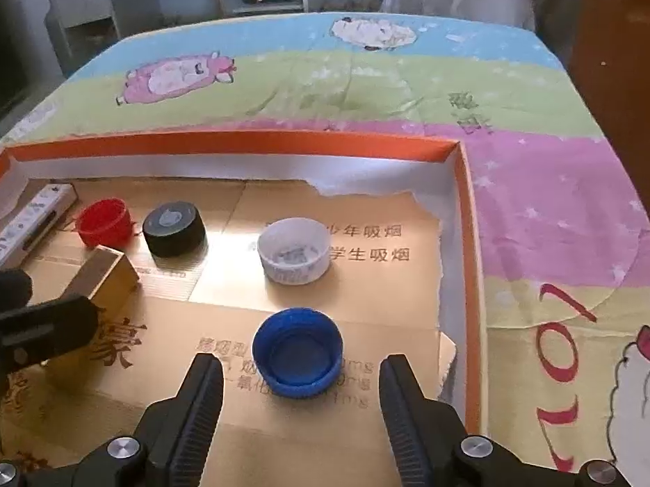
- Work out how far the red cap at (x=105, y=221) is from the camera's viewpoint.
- Depth: 21.3 centimeters.
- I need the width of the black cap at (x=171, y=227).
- Looks like 2.8 centimeters.
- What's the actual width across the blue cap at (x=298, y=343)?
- 3.0 centimeters or so.
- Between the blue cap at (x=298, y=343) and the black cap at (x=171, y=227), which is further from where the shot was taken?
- I think the black cap.
